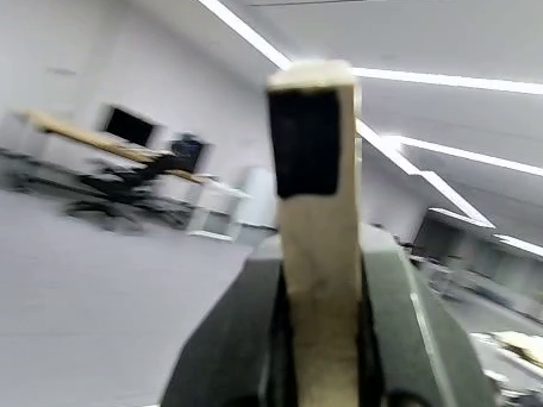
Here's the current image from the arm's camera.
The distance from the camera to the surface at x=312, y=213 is sixty-one millimetres.
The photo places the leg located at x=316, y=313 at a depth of sixty-six millimetres.
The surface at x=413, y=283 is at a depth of sixty-five millimetres.
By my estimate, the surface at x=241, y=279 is seventy-three millimetres from the camera.
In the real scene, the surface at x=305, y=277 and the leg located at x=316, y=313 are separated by eight millimetres, point to point.
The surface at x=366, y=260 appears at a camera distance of seventy-one millimetres.
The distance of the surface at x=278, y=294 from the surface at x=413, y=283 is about twenty-six millimetres.
